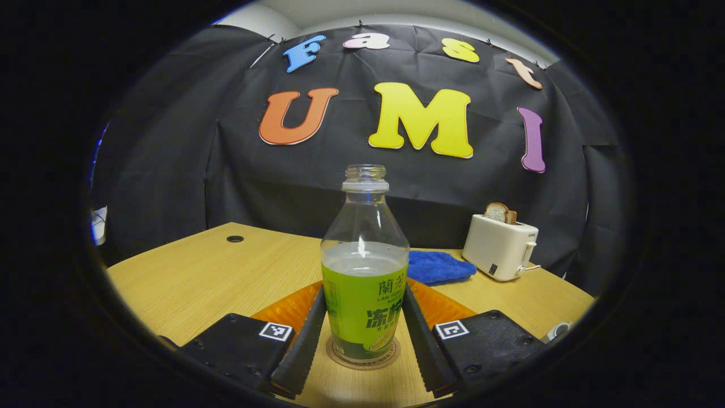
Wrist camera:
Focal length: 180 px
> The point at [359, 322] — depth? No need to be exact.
9 cm.
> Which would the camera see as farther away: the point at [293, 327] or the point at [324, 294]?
The point at [324, 294].
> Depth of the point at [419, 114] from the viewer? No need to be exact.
47 cm.
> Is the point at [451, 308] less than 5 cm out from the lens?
No.
